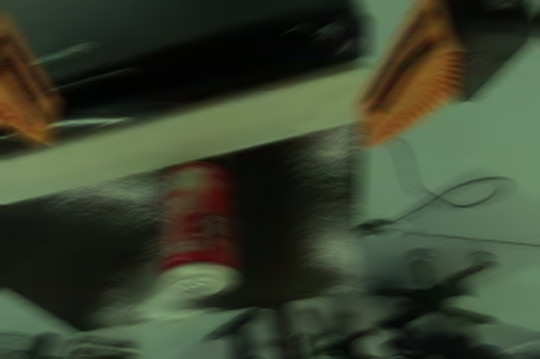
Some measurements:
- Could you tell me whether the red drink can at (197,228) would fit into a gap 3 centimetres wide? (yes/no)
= no
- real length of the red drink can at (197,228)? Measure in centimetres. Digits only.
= 11.5
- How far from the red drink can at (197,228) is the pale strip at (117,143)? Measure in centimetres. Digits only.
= 9.9
